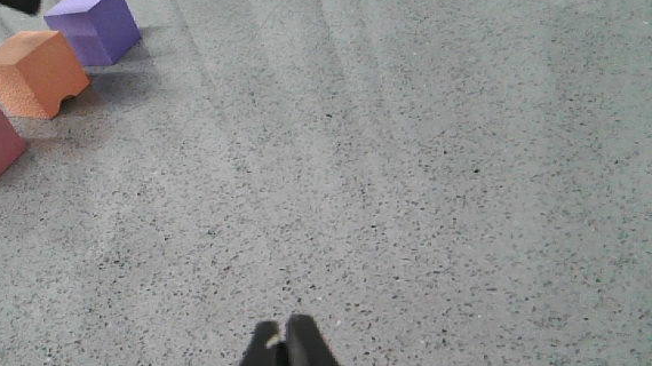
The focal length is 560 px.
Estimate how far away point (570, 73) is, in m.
0.39
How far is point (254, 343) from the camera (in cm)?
10.0
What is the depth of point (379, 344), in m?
0.27
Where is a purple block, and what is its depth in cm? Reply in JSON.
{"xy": [94, 17], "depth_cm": 56.6}
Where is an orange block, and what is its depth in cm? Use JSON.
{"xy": [32, 71], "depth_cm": 51.3}
